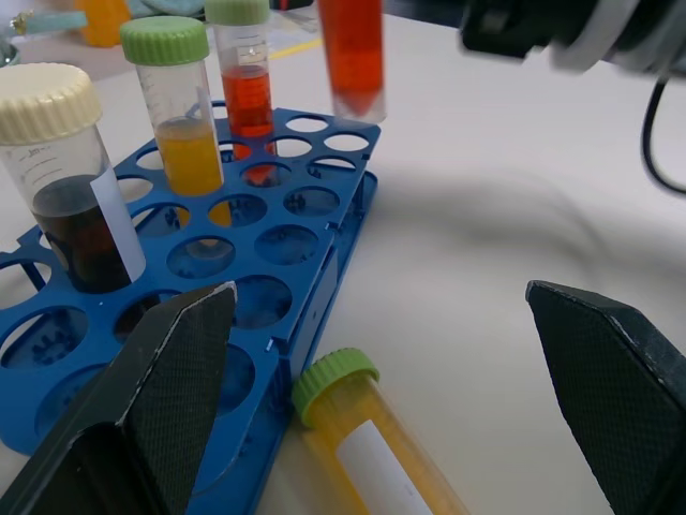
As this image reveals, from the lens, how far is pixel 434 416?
0.174m

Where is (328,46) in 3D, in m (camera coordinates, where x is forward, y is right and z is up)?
(0.219, -0.008, 0.109)

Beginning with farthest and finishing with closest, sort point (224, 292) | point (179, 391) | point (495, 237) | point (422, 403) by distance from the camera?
point (495, 237)
point (422, 403)
point (224, 292)
point (179, 391)

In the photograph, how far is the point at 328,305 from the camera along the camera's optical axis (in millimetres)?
212

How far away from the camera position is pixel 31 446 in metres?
0.116

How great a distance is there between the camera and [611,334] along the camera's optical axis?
0.069m

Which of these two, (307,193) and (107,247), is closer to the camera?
(107,247)

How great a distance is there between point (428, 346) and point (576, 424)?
119mm

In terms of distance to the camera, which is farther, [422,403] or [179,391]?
[422,403]

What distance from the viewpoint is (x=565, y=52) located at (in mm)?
183

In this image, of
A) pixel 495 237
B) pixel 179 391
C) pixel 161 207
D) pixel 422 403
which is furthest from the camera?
pixel 495 237

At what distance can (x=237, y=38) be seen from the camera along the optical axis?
9.12 inches

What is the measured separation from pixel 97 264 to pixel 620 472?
0.159 metres

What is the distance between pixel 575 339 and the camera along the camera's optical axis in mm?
81

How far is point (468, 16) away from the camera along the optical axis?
18.2 cm

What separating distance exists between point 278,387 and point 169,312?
0.093 meters

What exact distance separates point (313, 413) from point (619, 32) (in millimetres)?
193

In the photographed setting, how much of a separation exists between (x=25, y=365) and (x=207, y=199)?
102 mm

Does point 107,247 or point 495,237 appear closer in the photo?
point 107,247

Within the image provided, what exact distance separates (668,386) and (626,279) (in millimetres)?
214

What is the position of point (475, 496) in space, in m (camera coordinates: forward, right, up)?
(0.151, 0.047, -0.085)

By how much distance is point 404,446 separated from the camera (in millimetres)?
141

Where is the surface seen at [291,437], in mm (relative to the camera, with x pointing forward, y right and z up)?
(166, -21, -70)
